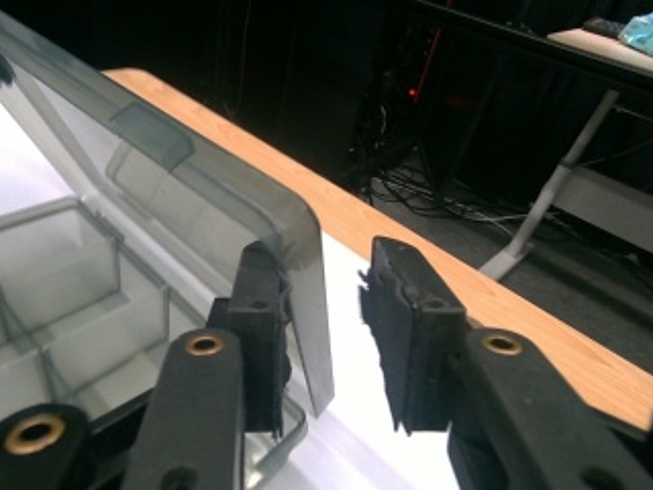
### Is the separation between the spot at pixel 160,25 and the camera under 0.5 m?
no

### whats closer to the camera the spot at pixel 239,90 or the spot at pixel 472,307
Reply in plain English.
The spot at pixel 472,307 is nearer the lens.

### Please report the distance between the lens and the spot at pixel 454,219. Reply in plain English.
I'd estimate 1.76 m.

### The spot at pixel 578,250 and the spot at pixel 103,25: which of them is farther from the lens? Reply in plain English.
The spot at pixel 578,250 is further away.

### How far from the camera would you say the spot at pixel 182,37 is? Reply in plain English.
1.21 m, roughly.

